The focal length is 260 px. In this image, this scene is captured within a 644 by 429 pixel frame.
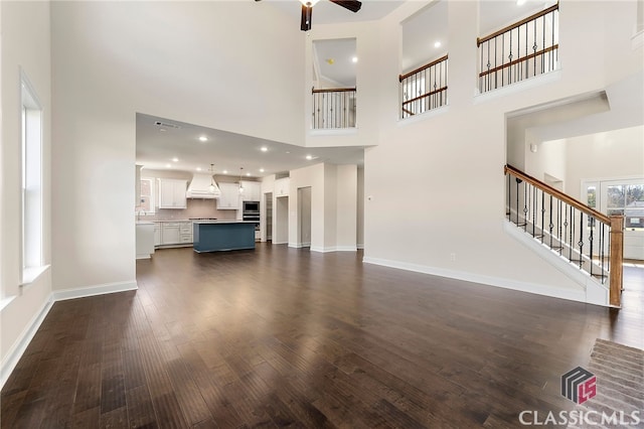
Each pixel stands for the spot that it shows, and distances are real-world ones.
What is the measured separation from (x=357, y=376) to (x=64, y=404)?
173cm

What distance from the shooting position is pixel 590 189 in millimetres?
6898

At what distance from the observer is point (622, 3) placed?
296cm

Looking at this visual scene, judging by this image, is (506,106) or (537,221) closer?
(506,106)

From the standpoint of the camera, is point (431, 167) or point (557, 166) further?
point (557, 166)

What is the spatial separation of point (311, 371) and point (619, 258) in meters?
3.89

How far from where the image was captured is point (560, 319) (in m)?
2.68

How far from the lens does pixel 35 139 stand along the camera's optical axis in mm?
2801

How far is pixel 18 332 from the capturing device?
6.73 ft

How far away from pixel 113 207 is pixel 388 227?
4.86 metres

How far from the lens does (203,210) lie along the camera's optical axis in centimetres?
1023

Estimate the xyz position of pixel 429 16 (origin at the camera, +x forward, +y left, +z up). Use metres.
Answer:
(5.59, -2.34, 4.32)

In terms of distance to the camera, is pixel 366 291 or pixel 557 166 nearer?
pixel 366 291

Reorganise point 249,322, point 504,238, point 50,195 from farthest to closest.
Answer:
point 504,238 → point 50,195 → point 249,322

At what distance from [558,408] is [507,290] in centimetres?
268

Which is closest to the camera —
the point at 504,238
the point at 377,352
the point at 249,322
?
the point at 377,352

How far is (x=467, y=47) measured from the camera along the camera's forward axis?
4.33m

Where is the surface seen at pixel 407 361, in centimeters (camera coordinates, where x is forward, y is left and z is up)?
(190, -63, -109)

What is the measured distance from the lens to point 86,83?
3.42 metres

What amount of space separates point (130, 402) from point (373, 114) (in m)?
5.93

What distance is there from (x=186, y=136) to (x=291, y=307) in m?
4.11

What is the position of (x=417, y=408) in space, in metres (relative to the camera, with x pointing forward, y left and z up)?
(1.43, -0.53, -1.08)

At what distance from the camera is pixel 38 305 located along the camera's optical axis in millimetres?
2654
